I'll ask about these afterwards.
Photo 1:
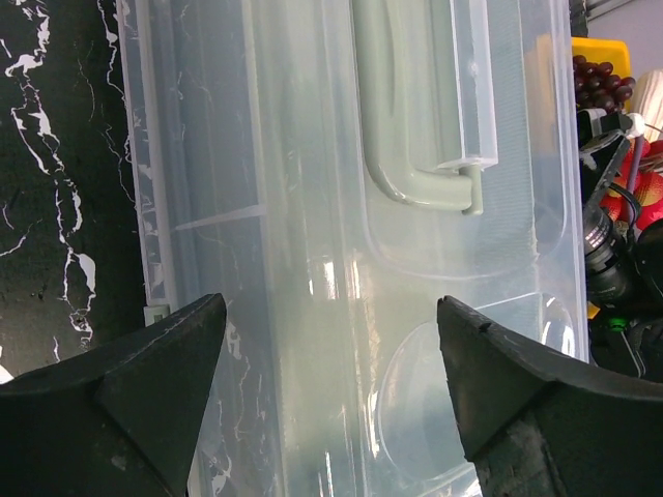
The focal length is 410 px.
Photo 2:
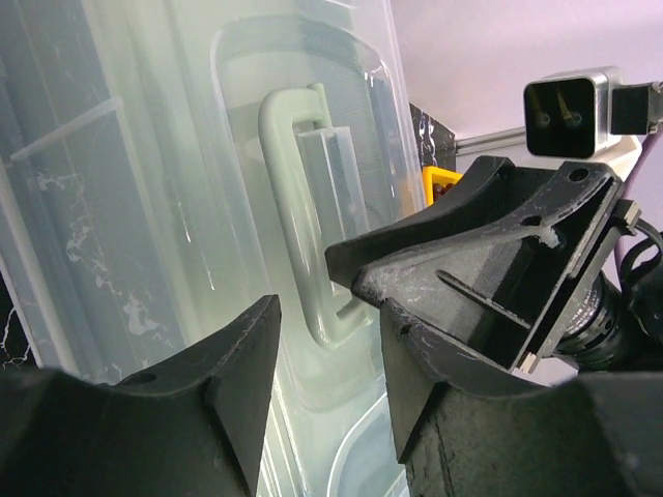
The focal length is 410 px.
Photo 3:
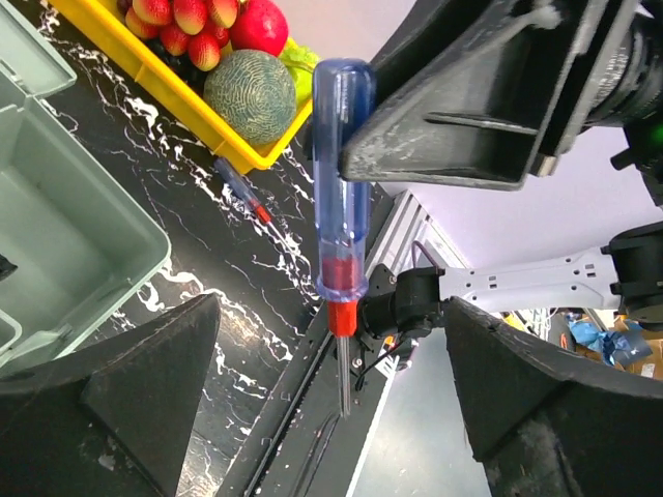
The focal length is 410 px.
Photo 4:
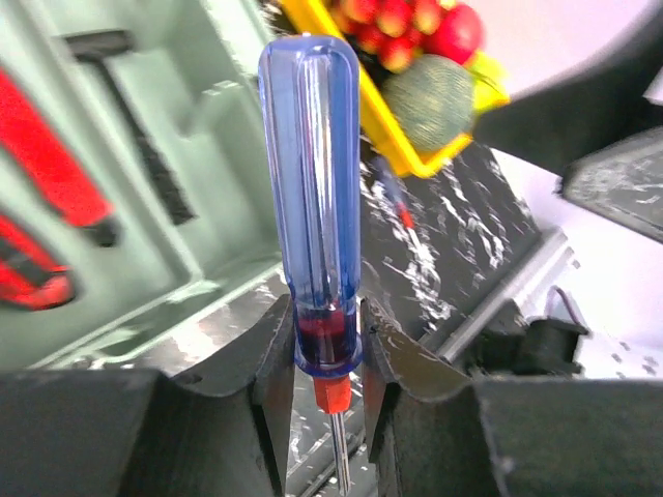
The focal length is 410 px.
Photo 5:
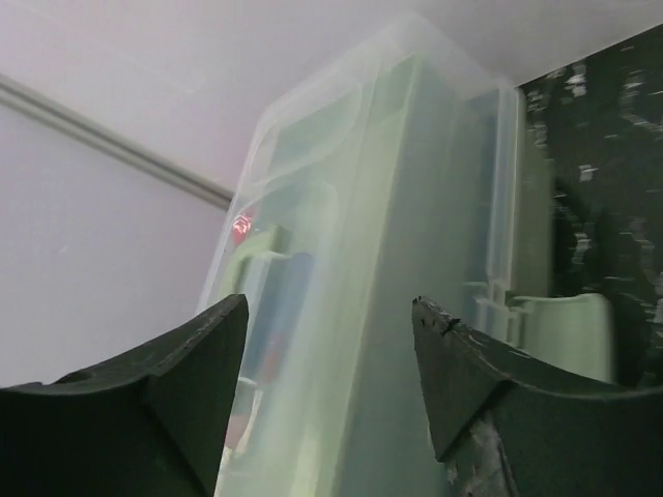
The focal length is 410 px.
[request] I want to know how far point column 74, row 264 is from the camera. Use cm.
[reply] 63.4 centimeters.
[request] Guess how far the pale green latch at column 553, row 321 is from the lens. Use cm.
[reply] 23.2 centimeters.
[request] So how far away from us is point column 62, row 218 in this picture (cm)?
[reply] 63.1 centimeters.
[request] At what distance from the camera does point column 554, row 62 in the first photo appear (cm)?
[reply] 21.0 centimeters.
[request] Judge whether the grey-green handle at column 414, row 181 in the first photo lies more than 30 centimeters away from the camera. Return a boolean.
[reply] False
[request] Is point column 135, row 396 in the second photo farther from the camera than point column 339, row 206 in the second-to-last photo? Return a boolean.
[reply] False
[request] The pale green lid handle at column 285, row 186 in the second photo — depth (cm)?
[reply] 17.1 centimeters.
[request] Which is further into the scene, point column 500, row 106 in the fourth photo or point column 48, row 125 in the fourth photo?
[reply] Point column 48, row 125 in the fourth photo.
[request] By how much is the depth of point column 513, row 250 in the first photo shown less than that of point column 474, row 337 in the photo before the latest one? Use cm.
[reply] 40.1 centimeters.
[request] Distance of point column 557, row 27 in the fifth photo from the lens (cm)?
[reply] 37.1 centimeters.
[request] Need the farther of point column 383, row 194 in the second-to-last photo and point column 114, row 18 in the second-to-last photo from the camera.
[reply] Point column 383, row 194 in the second-to-last photo.
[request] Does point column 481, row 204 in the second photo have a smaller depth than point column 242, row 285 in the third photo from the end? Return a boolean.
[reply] True
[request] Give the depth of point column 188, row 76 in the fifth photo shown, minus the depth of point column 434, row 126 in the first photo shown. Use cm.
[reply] 35.9 centimeters.
